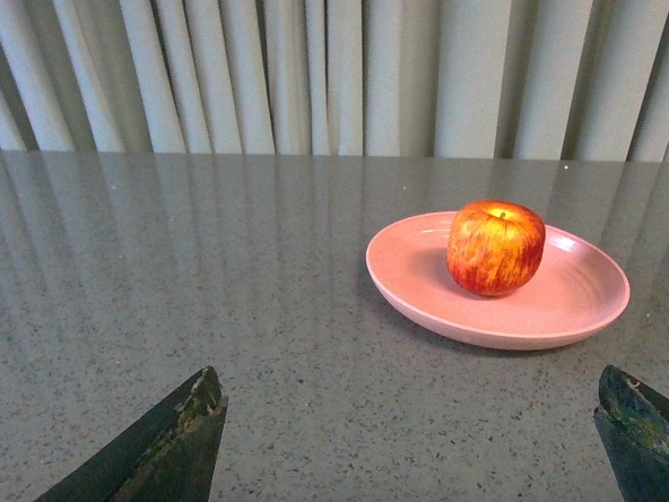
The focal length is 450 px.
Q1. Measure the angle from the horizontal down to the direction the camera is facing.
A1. 26°.

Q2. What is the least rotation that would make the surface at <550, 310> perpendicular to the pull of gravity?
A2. 2°.

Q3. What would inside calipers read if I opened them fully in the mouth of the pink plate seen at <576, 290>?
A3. 18 cm.

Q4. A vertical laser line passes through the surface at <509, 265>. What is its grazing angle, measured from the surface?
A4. 1°.

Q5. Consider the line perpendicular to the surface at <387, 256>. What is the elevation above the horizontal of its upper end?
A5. 45°.

